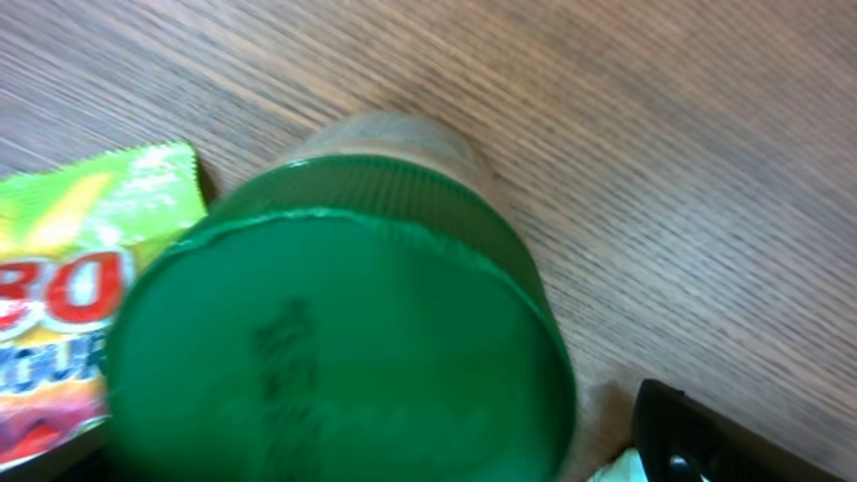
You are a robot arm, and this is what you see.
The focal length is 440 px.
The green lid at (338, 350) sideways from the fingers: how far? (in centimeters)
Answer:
1.1 centimeters left
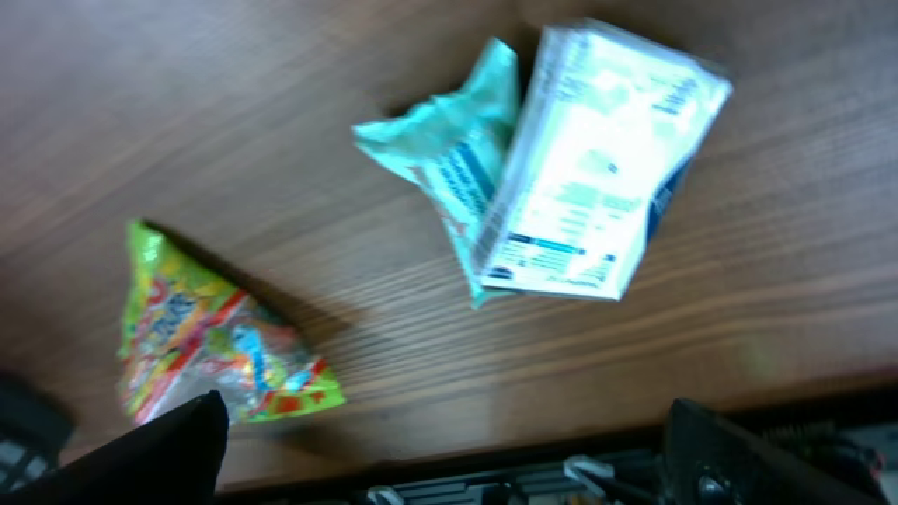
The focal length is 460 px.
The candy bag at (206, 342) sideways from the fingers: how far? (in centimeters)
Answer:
15.7 centimeters left
